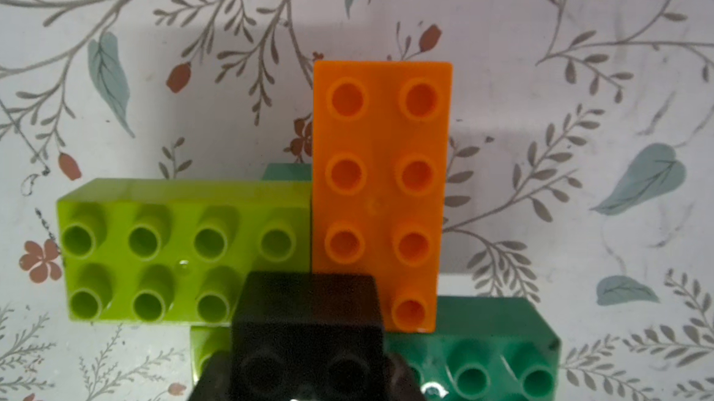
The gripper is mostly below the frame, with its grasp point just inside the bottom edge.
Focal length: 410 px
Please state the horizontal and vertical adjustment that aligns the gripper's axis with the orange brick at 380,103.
right 1.6 cm, then up 5.4 cm
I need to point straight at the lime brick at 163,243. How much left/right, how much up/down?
left 3.7 cm, then up 2.1 cm
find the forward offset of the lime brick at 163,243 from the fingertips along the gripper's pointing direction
1.9 cm
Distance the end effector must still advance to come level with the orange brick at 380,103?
2.7 cm
